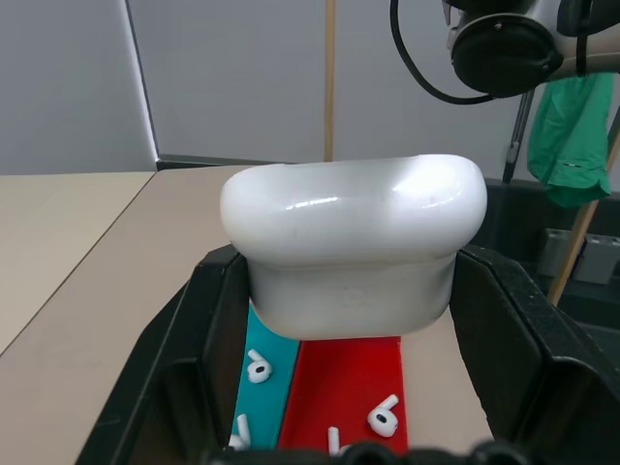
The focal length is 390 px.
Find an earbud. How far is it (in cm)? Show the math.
Location: (382, 420)
Opposite edges: (382, 402), (382, 436)
Apparent span = 436 - 402 = 34 px
Physical span ≈ 1.8 cm
Distance from the camera = focal length * physical span / apparent span = 390 * 1.8 / 34 = 20.6 cm
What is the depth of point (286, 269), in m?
0.084
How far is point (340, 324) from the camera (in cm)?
9.2
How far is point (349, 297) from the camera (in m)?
0.087
